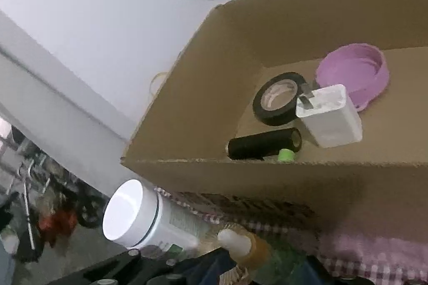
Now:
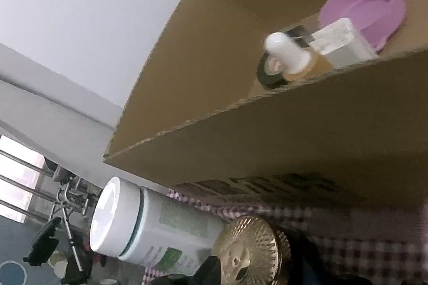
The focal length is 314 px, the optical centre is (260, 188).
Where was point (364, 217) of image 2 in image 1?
[329, 240]
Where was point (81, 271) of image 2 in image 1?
[33, 249]
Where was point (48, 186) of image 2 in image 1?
[8, 158]
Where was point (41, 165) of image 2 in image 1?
[5, 135]
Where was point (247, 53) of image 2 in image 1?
[246, 83]
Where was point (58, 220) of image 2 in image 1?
[16, 195]
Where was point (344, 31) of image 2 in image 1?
[339, 96]
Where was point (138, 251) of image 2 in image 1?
[150, 243]
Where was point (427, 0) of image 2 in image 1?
[408, 74]
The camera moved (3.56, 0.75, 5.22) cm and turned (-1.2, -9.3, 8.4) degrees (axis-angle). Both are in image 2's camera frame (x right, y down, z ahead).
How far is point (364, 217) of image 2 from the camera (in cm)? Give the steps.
In image 1: (329, 240)
Lens distortion: small
Without the rotation = (329, 240) rotated by (1.2, 9.3, -8.4) degrees = (391, 221)
Disparity in x = 391 - 364 = 27 px
Pixels from centre = 391 - 260 = 131 px
Depth = (focal length * move right - pixels from centre * move ahead) / disparity = (314 * 3.56 - 131 * 5.22) / 27 = (1117.84 - 683.82) / 27 = 434.02 / 27 = 16.1 cm
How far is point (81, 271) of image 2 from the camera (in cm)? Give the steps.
In image 1: (33, 249)
Lens distortion: too large to triangulate
Depth by eye ≈ 118.6 cm
